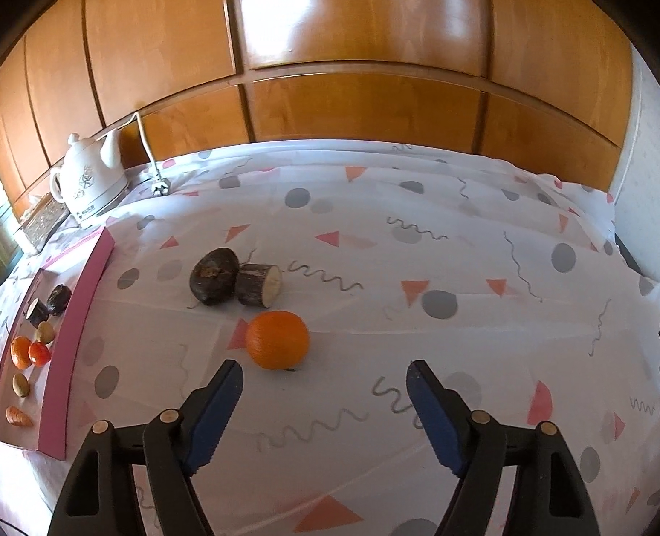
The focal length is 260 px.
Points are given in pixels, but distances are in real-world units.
- distance the spot at (206, 129) to the spot at (315, 398): 47.5 cm
- closer one (the spot at (246, 230), the spot at (415, 272)): the spot at (415, 272)
- the spot at (147, 378) depth (from camera): 14.7 cm
- the spot at (523, 327) z distance from camera: 16.9 cm
- distance between the spot at (523, 327) and the spot at (213, 347): 24.5 cm
